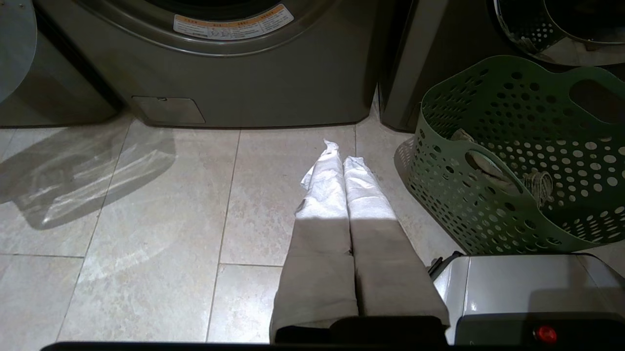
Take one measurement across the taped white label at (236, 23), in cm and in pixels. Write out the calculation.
Actual span ≈ 23.4 cm
Edge pixels: (174, 30), (293, 18)
Span in pixels = √((293 − 174)² + (30 − 18)²) = 120 px
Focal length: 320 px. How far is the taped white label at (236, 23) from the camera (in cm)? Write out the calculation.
Depth = focal length × actual span / span in pixels = 320 × 23.4 / 120 = 62.4 cm
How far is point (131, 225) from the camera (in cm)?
80.3
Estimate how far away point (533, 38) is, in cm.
57.0
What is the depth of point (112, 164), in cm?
86.9
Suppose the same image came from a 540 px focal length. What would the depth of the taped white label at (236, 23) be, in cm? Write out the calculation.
Depth = focal length × actual span / span in pixels = 540 × 23.4 / 120 = 105.3 cm
